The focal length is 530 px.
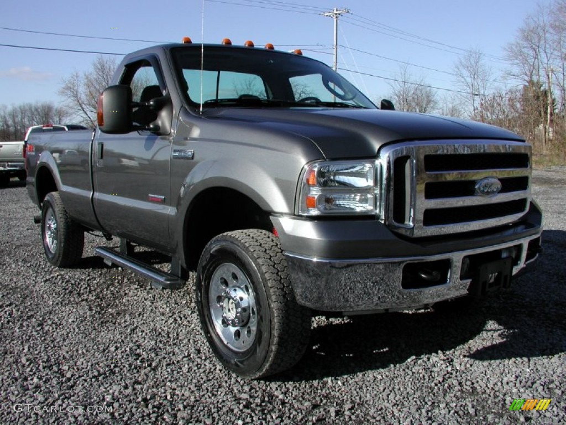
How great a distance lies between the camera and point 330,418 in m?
2.50

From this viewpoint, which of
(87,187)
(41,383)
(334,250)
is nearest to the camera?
(334,250)

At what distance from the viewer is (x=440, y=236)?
105 inches

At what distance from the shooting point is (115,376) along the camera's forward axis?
2939 millimetres

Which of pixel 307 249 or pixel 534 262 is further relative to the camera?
pixel 534 262

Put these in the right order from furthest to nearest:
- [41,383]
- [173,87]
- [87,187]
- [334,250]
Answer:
[87,187] → [173,87] → [41,383] → [334,250]

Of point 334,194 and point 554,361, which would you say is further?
point 554,361

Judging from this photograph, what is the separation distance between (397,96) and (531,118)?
13528 mm

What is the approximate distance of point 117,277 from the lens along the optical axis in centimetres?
506

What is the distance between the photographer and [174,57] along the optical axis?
12.4ft

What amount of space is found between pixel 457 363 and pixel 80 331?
2.48 metres

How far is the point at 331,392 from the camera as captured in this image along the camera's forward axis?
108 inches

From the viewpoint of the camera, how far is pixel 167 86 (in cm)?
366

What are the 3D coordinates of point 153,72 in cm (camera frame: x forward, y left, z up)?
(390, 96, 103)

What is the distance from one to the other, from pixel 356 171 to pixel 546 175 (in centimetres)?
1670

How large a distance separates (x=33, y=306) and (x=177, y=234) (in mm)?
1637

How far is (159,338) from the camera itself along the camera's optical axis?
351 centimetres

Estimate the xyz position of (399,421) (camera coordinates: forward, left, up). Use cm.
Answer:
(246, -55, -98)

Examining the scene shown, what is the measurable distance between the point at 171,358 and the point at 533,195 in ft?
34.5

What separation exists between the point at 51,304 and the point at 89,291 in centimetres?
39

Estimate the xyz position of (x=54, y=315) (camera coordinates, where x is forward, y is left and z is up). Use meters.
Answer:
(3.97, 1.72, -0.77)

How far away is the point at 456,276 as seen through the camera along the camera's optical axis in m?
2.63

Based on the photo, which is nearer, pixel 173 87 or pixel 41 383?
pixel 41 383
